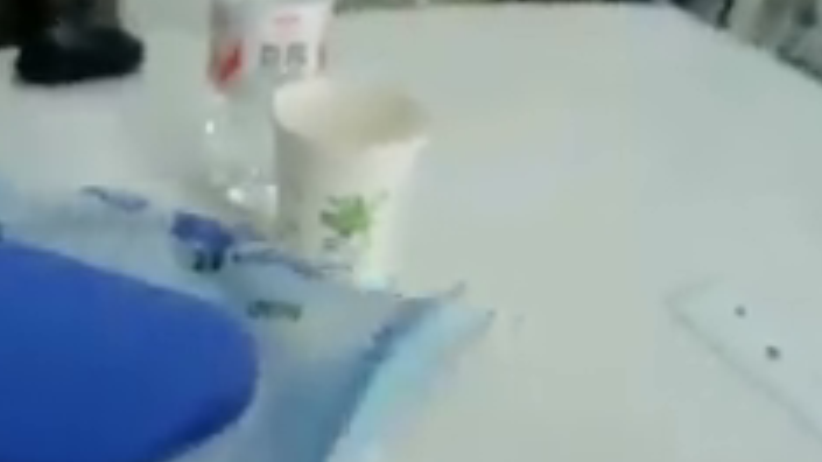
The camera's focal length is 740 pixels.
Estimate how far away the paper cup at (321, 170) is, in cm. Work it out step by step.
Physical span ~ 5.4 cm
Edge pixels: (277, 160), (403, 190)
Span in the image = sqrt((403 - 277)**2 + (190 - 160)**2) = 130 px
Depth = focal length * physical span / span in the image = 740 * 5.4 / 130 = 30.7 cm
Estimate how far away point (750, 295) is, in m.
0.361
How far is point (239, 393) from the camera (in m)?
0.170
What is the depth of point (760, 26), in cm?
294.3
